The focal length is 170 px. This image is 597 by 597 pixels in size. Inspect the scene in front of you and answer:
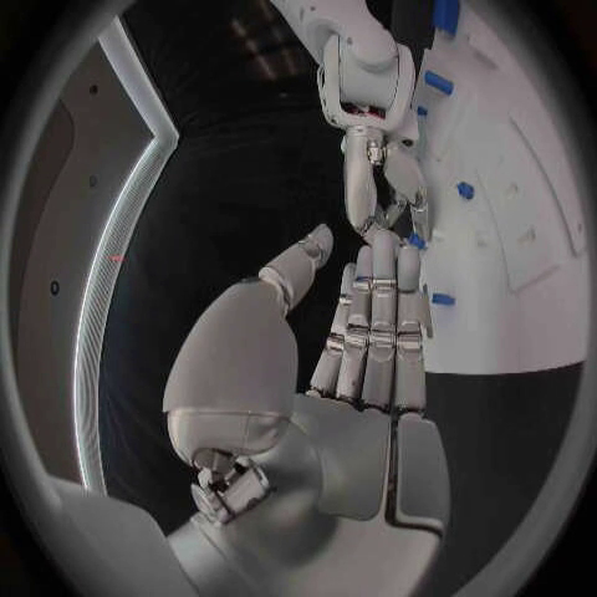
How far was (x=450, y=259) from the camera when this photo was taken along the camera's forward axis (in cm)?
16.4

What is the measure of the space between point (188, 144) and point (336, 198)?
4.351ft

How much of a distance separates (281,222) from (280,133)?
58.0 centimetres

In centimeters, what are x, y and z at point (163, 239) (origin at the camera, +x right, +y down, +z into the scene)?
(-84.5, -29.3, 80.3)

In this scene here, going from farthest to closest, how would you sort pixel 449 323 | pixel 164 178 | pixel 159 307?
1. pixel 164 178
2. pixel 159 307
3. pixel 449 323

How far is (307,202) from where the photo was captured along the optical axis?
759mm

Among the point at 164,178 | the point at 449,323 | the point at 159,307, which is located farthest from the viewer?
the point at 164,178

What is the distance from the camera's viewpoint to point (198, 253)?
2.477ft

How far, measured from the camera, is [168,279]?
29.03 inches

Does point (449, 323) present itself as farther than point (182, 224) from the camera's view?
No

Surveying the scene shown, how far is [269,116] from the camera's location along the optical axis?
3.083 ft

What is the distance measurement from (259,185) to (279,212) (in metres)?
0.20

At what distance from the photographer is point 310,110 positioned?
3.005 feet

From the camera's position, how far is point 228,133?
3.116 feet

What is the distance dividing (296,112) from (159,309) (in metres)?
1.33

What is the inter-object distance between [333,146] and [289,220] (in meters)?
0.50

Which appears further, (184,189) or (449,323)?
(184,189)

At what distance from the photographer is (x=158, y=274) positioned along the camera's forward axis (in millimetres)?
750

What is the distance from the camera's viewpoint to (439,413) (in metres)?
0.16

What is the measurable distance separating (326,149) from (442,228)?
88.1cm

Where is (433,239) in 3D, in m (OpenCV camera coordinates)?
(0.199, -0.073, 0.204)

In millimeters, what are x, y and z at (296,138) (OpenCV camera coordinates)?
(-32, -786, 858)

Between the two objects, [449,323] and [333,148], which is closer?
[449,323]
